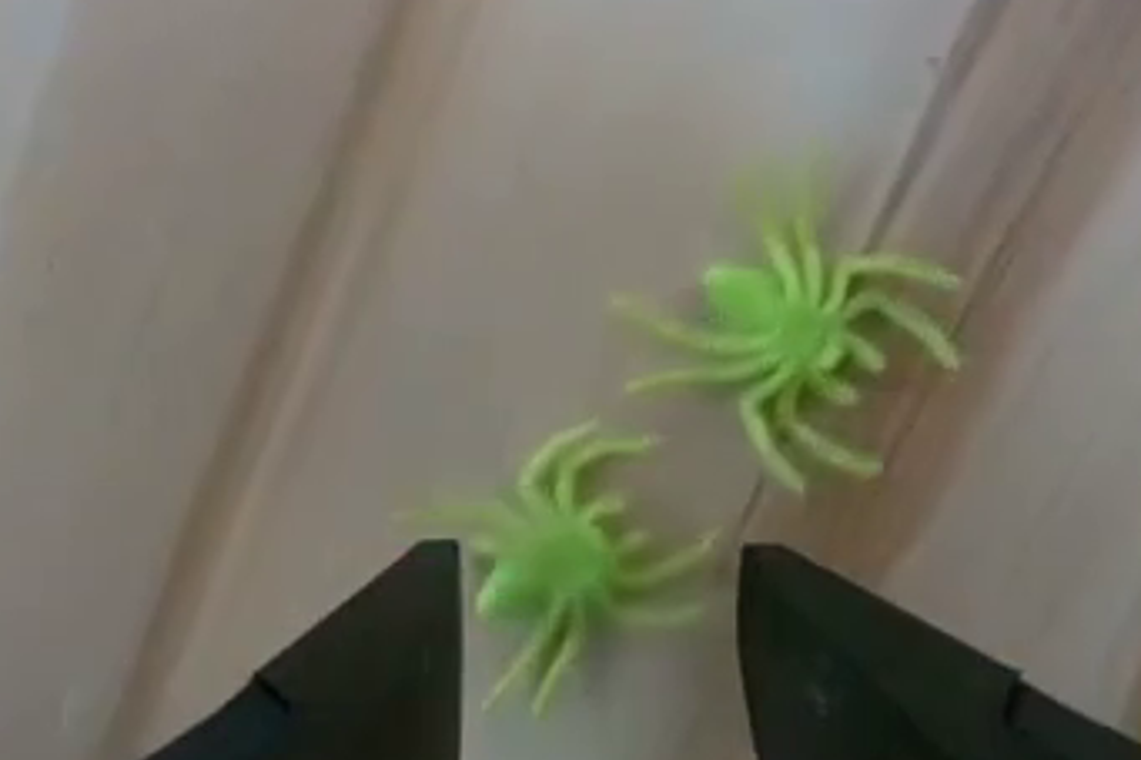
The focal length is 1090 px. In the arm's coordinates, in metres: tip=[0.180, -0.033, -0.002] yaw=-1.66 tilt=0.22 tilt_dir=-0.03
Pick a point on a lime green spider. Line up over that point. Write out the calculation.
Lime green spider: at (573, 580)
Spot straight below the gripper: (599, 567)
Error right in the image ≈ -0.003 m
Error up in the image ≈ -0.001 m
Image right, in the arm's axes = (cos(yaw), sin(yaw)) = (cos(-1.66), sin(-1.66)) = (-0.089, -0.996)
Image up, in the arm's axes = (-sin(yaw), cos(yaw)) = (0.996, -0.089)
Move = error right × image right + error up × image up = -0.003 × (-0.089, -0.996) + (-0.001) × (0.996, -0.089) = (-0.001, 0.003) m
Goal = tip + move = (0.180, -0.033) + (-0.001, 0.003) = (0.179, -0.030) m
Distance to move = √((-0.001)² + 0.003²) = 0.003 m
Lined up already (within 0.02 m)? 0.003 < 0.02, so yes
